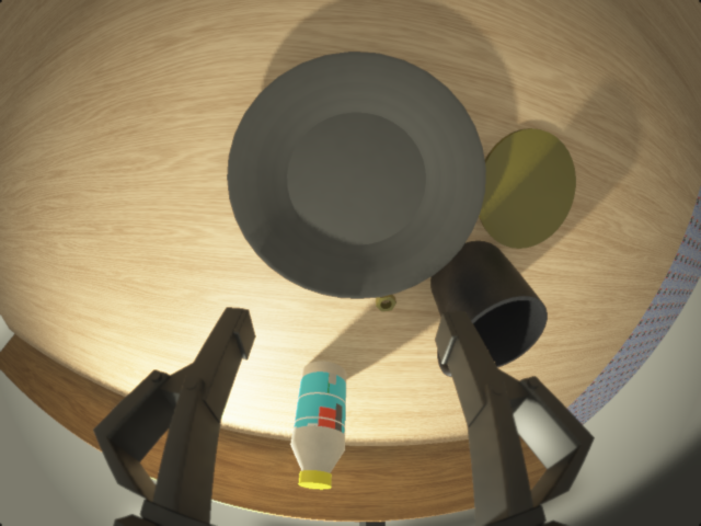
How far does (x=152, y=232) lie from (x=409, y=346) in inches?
11.22

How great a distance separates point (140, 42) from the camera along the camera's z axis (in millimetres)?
117

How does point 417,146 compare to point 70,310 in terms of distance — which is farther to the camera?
point 70,310

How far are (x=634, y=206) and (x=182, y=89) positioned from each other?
45.3 centimetres

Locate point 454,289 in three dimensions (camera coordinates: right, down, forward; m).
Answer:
(0.075, 0.019, 0.186)

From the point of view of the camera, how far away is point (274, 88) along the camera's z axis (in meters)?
0.134

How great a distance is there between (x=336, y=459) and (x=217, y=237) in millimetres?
231

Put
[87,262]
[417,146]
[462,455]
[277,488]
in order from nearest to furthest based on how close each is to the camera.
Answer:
[417,146], [87,262], [277,488], [462,455]

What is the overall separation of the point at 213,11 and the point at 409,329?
0.327 meters

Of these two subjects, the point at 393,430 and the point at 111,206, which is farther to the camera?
the point at 393,430

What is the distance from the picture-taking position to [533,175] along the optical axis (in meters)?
0.174

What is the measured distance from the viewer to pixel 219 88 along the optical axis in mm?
149

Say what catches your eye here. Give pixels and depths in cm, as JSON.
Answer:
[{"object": "coaster", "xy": [527, 187], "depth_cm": 18.0}, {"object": "plate", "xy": [356, 175], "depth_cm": 18.2}, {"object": "mug", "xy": [485, 289], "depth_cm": 16.1}, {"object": "bottle", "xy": [320, 423], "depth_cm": 22.5}, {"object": "nut", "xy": [386, 305], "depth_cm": 24.2}]

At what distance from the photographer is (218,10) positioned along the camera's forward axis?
11.5 centimetres

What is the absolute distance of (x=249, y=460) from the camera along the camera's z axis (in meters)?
0.408

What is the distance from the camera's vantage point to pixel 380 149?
171 millimetres

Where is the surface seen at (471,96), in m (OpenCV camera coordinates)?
(0.084, -0.116, 0.151)

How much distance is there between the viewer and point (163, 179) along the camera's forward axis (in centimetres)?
18.2
